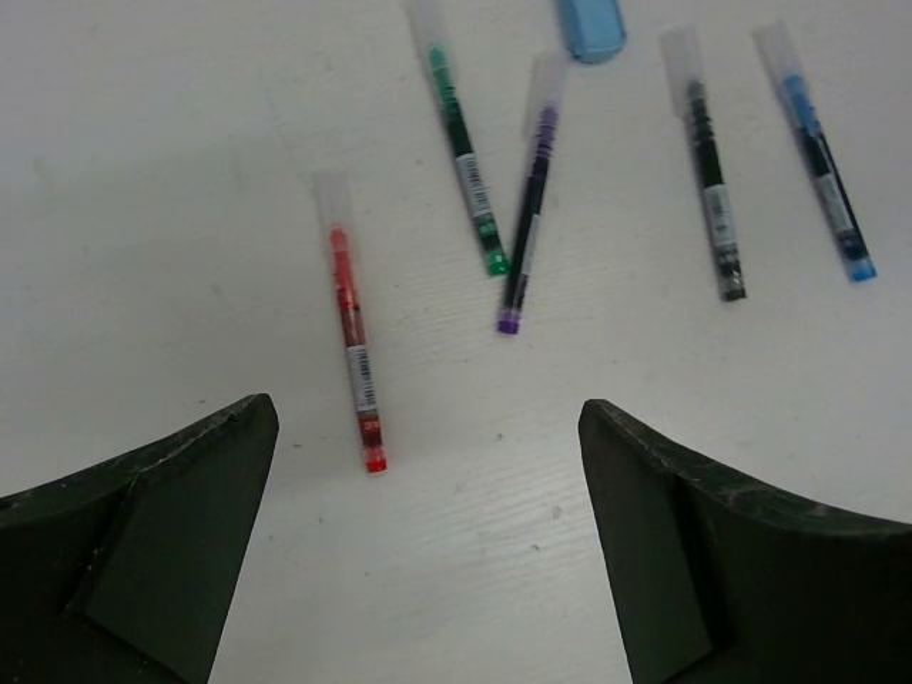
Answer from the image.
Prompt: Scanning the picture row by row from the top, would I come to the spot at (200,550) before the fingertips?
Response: No.

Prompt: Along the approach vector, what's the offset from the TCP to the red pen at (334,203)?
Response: Roughly 13.5 centimeters.

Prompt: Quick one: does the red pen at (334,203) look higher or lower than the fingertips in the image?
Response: Higher.

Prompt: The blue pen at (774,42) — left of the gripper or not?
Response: No.

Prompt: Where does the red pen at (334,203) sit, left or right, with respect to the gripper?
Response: Left.

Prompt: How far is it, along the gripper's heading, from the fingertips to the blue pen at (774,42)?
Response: Roughly 22.9 centimeters.

